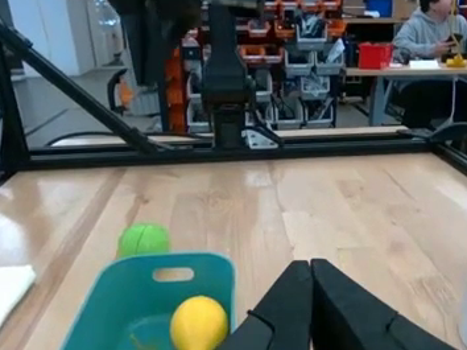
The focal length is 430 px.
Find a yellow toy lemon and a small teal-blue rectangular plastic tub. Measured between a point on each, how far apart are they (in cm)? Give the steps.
Yellow toy lemon: pixel (201, 318), depth ~ 30.9 cm
Small teal-blue rectangular plastic tub: pixel (122, 326), depth ~ 34.3 cm
Difference across the image ~ 7.1 cm
Depth difference = 34.3 - 30.9 = 3.4 cm
Straight-line distance = sqrt(difference across the image**2 + depth difference**2) = sqrt(7.1**2 + 3.4**2) = 7.9 cm
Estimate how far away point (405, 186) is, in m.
0.649
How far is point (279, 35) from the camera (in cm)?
250.7
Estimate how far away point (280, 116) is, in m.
2.738
